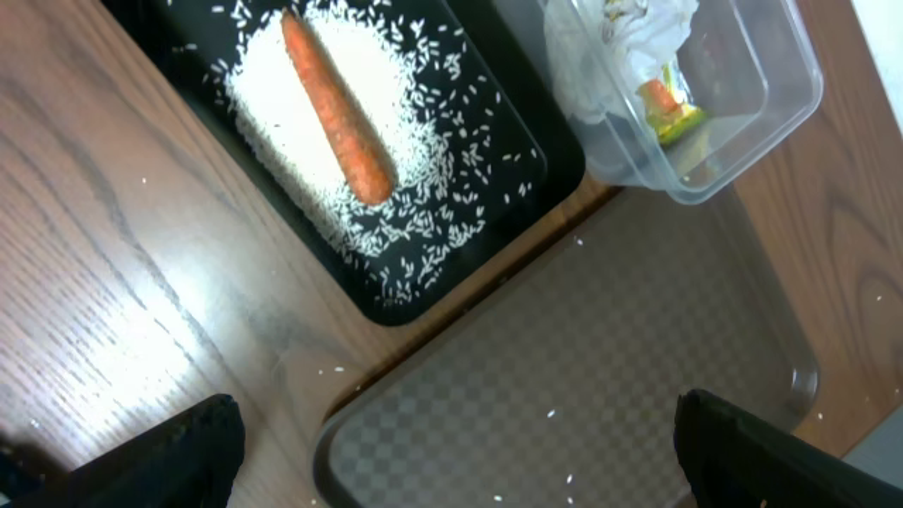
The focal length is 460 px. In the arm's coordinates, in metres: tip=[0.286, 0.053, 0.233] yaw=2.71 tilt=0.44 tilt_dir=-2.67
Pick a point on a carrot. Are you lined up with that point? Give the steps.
Carrot: pixel (353, 138)
Going straight down, the gripper lands at: (359, 263)
Offset right in the picture ≈ -0.004 m
Offset up in the picture ≈ 0.083 m
Picture right, in the arm's axes = (cos(yaw), sin(yaw)) = (cos(2.71), sin(2.71)) = (-0.908, 0.418)
Picture up, in the arm's axes = (-sin(yaw), cos(yaw)) = (-0.418, -0.908)
Move = offset right × picture right + offset up × picture up = -0.004 × (-0.908, 0.418) + 0.083 × (-0.418, -0.908) = (-0.031, -0.077) m
Goal = tip + move = (0.286, 0.053) + (-0.031, -0.077) = (0.255, -0.024) m
Length of the move = √((-0.031)² + (-0.077)²) = 0.083 m
Lined up (within 0.02 m)? 0.083 ≥ 0.02, so no
